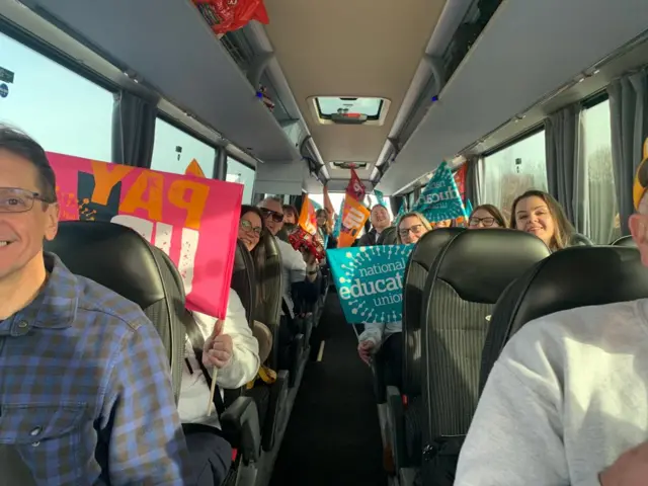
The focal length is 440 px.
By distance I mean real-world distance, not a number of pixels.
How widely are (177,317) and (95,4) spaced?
206 cm

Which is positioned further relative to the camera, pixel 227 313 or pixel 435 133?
pixel 435 133

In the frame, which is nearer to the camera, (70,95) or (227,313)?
(227,313)

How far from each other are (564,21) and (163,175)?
245 centimetres

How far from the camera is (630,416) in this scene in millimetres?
843

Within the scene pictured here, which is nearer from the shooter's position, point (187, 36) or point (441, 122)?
point (187, 36)

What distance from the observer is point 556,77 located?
11.5 ft

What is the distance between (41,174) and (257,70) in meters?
4.19

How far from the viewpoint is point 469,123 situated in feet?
17.4

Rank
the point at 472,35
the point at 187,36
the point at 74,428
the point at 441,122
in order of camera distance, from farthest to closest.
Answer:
1. the point at 441,122
2. the point at 472,35
3. the point at 187,36
4. the point at 74,428

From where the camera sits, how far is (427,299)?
2.00 m

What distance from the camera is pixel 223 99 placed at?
177 inches

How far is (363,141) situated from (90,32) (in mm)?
7289

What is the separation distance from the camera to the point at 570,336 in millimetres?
917

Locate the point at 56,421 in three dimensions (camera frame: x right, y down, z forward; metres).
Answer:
(-0.63, 0.42, 1.04)

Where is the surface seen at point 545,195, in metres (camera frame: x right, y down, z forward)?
(1.54, -0.33, 3.07)

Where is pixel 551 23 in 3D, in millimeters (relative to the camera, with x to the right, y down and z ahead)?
(1360, -1312, 2648)

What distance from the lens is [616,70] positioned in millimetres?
3275

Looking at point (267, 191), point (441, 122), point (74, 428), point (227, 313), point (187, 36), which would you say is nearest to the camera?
point (74, 428)

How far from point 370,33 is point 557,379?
427 cm

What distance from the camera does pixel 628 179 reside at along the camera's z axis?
3.41m

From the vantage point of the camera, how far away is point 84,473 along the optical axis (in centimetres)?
106

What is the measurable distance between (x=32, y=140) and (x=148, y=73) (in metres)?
2.75
